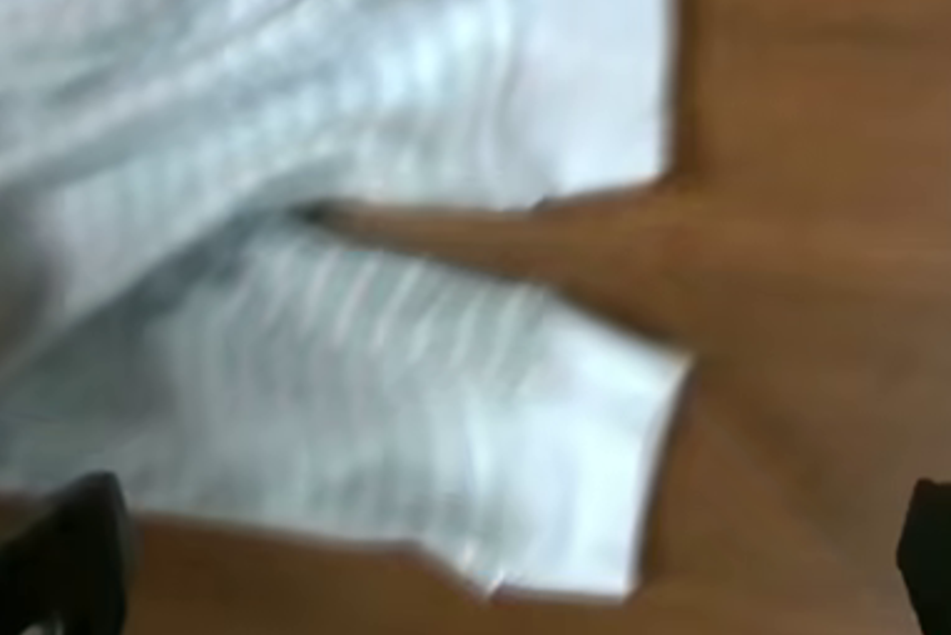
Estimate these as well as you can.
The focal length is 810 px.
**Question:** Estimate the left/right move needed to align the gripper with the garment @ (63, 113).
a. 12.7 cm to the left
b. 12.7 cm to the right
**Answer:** a. 12.7 cm to the left

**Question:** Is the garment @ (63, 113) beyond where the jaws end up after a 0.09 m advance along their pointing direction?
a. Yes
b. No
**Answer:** a. Yes

